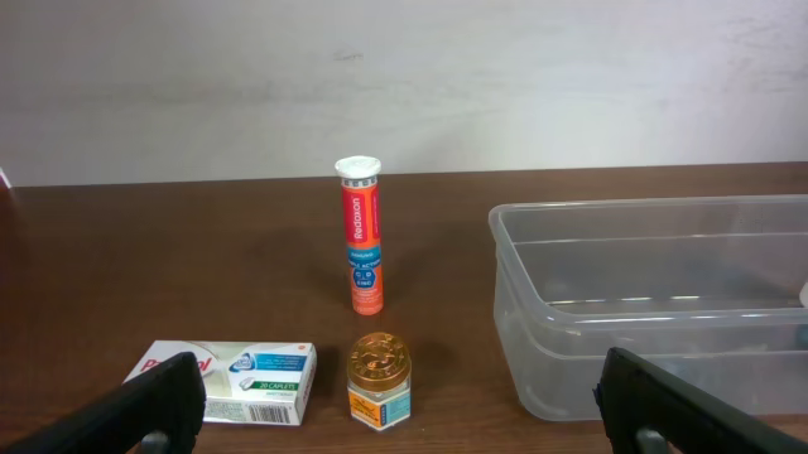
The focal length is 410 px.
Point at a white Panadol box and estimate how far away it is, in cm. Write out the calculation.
Pixel: (256, 373)
Opposite edges: (220, 422), (222, 342)
Span in the image = sqrt((222 - 220)^2 + (422 - 342)^2) = 80 px
Real span ≈ 5.3 cm
Depth = focal length * real span / span in the image = 410 * 5.3 / 80 = 27.2 cm
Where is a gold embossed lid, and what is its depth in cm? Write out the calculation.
Pixel: (380, 366)
Opposite edges: (349, 362), (410, 362)
Span in the image = 410 - 349 = 61 px
Real span ≈ 3.8 cm
Depth = focal length * real span / span in the image = 410 * 3.8 / 61 = 25.5 cm
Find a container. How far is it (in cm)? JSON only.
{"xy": [665, 278], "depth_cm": 35.3}
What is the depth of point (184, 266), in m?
0.42
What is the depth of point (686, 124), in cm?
61.1
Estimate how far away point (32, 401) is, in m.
0.28
